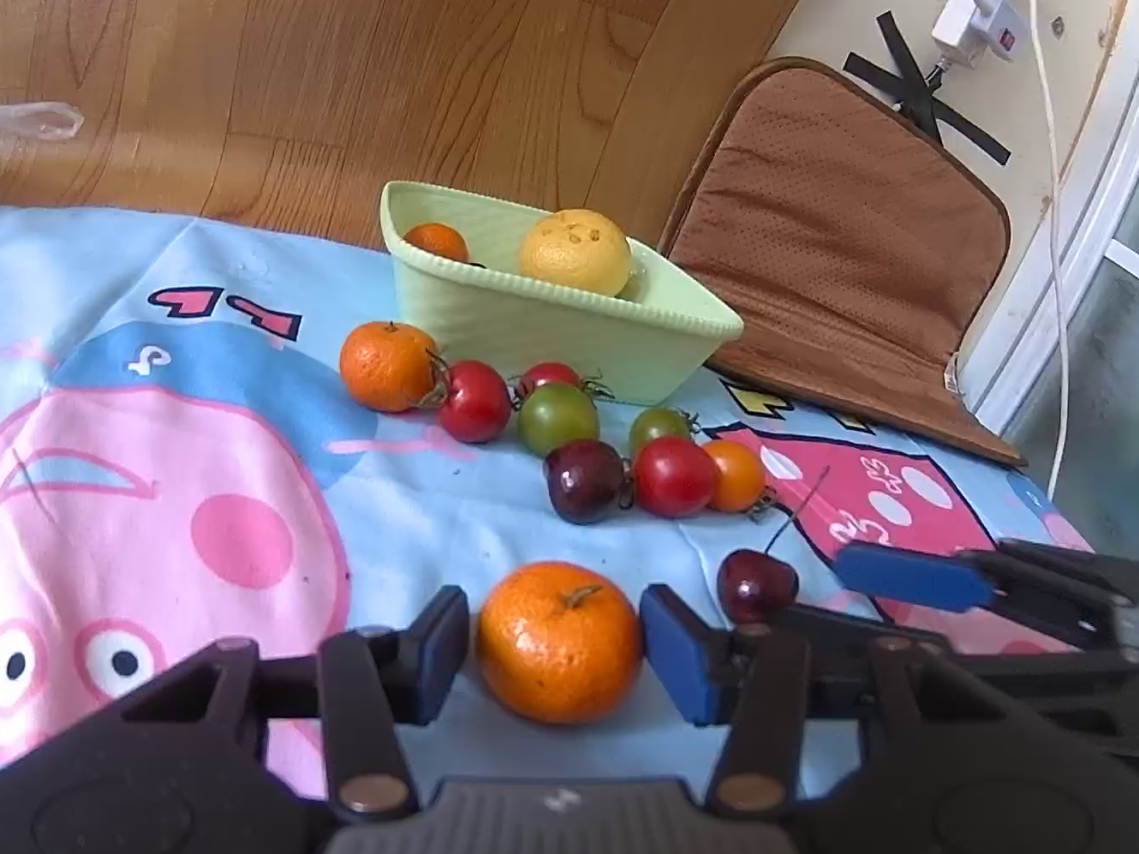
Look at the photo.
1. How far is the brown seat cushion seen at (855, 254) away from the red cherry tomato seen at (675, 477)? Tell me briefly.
Somewhere around 38.9 centimetres.
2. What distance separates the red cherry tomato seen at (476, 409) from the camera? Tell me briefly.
Close to 22.3 centimetres.
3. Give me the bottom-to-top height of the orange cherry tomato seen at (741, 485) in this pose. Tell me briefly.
Its top is 2.4 centimetres up.
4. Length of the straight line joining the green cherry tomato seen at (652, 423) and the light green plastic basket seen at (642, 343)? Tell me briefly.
Close to 4.1 centimetres.
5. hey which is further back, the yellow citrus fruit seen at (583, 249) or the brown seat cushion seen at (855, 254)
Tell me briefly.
The farther one is the brown seat cushion.
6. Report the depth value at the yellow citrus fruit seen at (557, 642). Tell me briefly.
I'd say 13.5 centimetres.
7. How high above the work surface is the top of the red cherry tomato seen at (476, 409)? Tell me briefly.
Its top is 2.5 centimetres up.
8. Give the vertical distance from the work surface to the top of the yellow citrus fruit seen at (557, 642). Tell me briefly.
Its top is 3.1 centimetres up.
